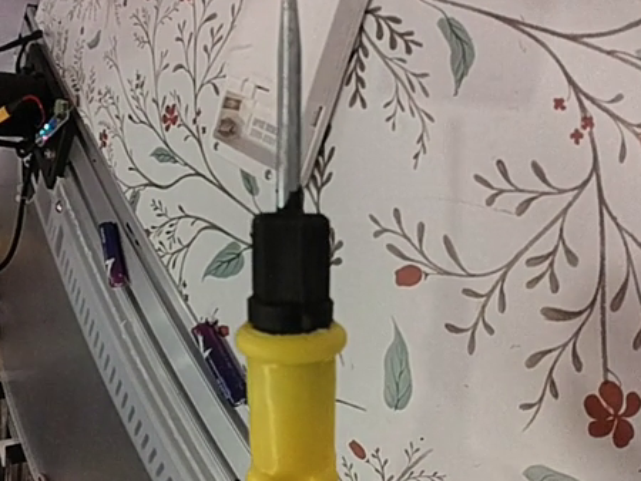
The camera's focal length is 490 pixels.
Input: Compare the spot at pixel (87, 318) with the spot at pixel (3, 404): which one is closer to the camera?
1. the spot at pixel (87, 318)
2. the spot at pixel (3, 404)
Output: 1. the spot at pixel (87, 318)
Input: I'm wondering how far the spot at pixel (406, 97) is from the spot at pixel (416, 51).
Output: 1.6 centimetres
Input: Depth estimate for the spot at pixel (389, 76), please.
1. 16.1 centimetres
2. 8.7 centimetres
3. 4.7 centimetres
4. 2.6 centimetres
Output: 1. 16.1 centimetres
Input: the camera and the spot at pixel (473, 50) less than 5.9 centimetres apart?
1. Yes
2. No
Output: 2. No
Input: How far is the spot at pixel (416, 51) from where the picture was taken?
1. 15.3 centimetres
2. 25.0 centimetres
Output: 1. 15.3 centimetres
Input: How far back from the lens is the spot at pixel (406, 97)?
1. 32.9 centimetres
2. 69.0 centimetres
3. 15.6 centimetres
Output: 3. 15.6 centimetres
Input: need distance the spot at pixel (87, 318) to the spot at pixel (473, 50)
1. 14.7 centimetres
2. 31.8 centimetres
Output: 2. 31.8 centimetres
